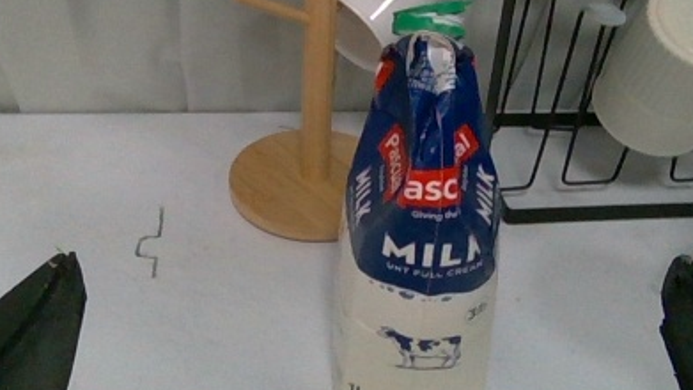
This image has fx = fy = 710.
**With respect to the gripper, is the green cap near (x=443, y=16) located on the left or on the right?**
right

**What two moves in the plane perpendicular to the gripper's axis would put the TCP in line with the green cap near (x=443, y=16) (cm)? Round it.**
right: 5, then down: 4

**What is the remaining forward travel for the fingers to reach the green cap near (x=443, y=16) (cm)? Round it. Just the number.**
19

